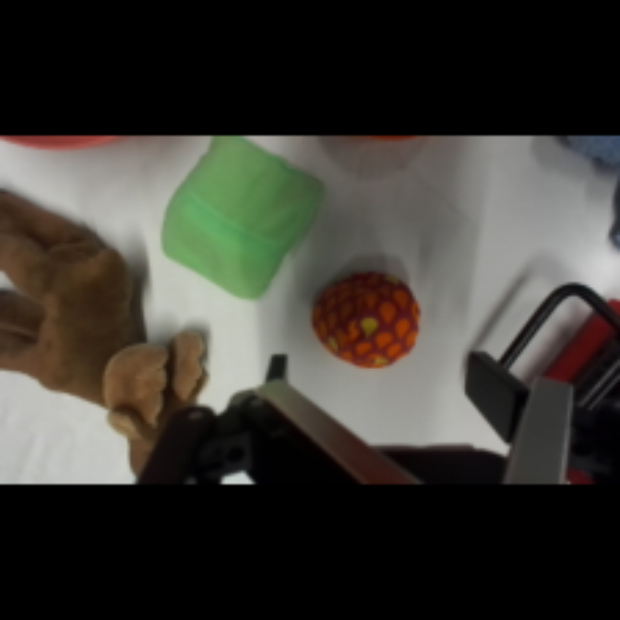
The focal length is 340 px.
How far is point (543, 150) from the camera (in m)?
0.229
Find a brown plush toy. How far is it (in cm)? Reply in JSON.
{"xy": [84, 325], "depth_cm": 22.2}
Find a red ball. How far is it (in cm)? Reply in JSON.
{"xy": [366, 319], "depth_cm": 21.2}
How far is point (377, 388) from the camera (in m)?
0.287
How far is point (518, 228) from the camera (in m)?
0.245
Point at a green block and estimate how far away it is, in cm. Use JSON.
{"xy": [242, 214], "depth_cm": 20.4}
